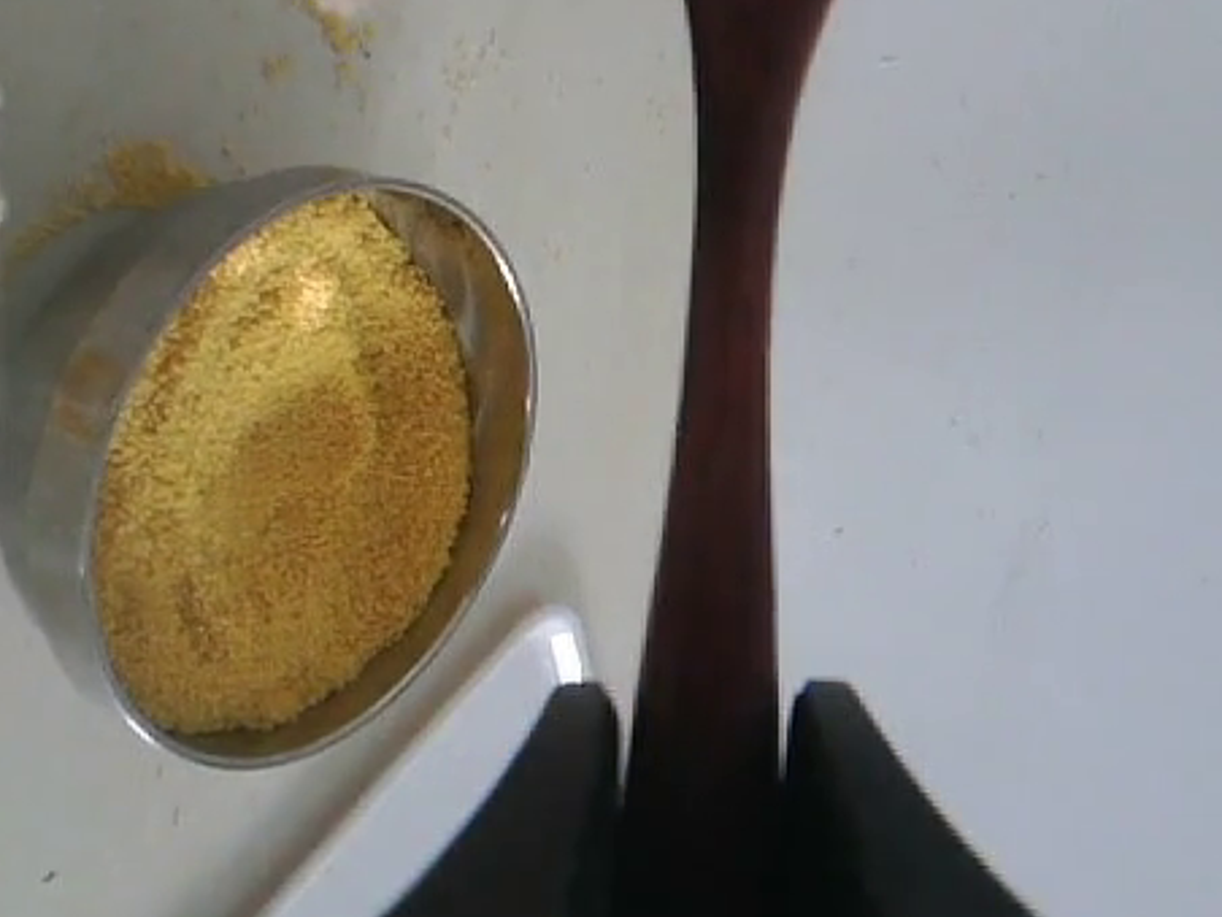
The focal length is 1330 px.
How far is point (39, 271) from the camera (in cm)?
29.9
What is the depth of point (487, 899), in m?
0.081
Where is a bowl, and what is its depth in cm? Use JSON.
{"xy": [79, 317], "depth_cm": 26.7}
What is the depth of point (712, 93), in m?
0.113
